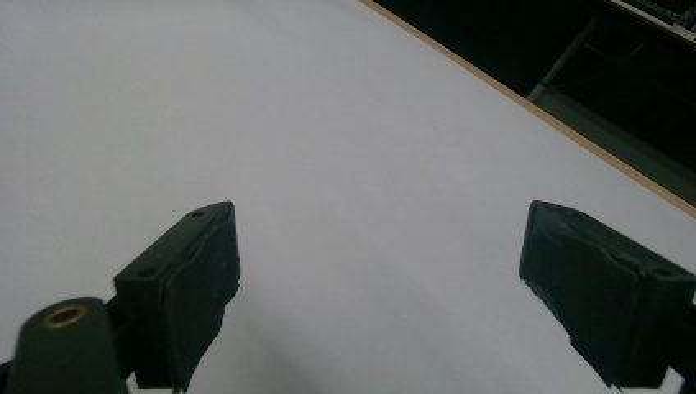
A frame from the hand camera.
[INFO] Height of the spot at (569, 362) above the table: 0 mm
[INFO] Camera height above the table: 138 mm
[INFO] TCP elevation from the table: 61 mm
